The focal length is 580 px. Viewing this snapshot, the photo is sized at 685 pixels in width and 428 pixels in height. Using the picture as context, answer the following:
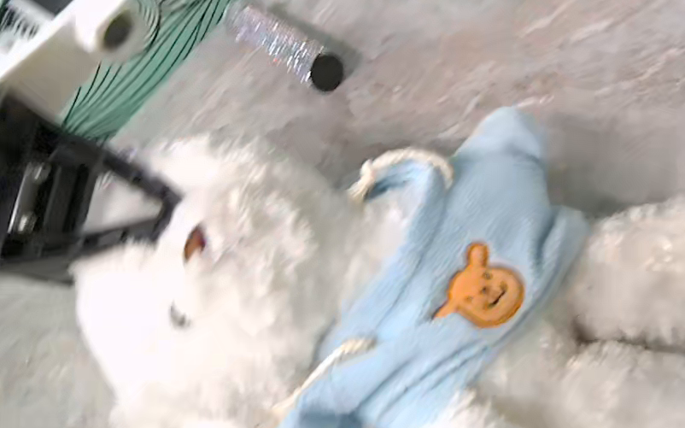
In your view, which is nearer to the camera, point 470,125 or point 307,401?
point 307,401

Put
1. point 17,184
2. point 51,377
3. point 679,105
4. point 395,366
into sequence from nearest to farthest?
1. point 395,366
2. point 17,184
3. point 679,105
4. point 51,377

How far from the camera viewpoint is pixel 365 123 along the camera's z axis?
1.653 feet

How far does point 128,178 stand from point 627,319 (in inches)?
9.15

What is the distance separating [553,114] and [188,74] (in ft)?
1.650

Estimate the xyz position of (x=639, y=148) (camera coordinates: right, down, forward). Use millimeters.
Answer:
(189, -39, 347)

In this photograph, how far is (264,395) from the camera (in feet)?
0.827

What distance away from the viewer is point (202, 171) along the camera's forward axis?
267mm

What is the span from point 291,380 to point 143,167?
4.53 inches

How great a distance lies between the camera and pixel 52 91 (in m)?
0.300

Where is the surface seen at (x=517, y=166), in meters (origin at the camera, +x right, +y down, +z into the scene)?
(0.084, -0.022, 0.268)

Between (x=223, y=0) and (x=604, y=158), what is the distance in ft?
2.179

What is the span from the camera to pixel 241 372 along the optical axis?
0.250 m

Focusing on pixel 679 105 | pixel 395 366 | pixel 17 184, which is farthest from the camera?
pixel 679 105

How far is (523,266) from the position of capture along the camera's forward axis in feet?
0.793

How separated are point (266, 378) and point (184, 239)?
0.064 m

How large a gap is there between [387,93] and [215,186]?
0.288 metres

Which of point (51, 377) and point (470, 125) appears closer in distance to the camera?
point (470, 125)

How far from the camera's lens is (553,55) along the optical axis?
1.416ft

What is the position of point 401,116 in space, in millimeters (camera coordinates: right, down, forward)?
(53, -79, 484)

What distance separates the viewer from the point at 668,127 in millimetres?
344

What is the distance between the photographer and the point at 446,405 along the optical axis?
228 mm

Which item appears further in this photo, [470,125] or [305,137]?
[305,137]
